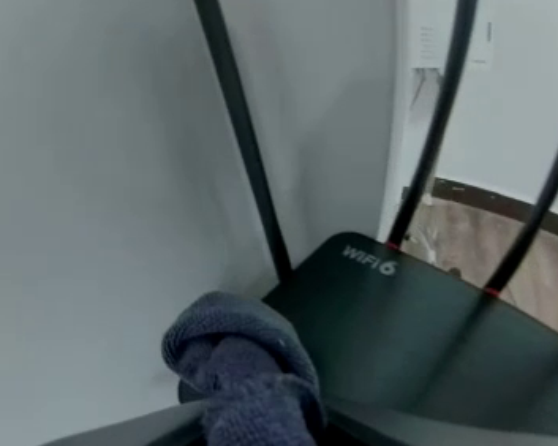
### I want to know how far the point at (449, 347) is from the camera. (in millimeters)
Around 104 millimeters.

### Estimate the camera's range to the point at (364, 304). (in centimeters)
Roughly 14 centimeters.

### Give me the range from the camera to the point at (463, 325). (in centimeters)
Roughly 11 centimeters.

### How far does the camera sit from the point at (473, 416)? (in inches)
Somewhere near 3 inches.

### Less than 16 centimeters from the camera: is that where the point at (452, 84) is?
Yes

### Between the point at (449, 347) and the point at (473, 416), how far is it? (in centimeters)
Around 4 centimeters.

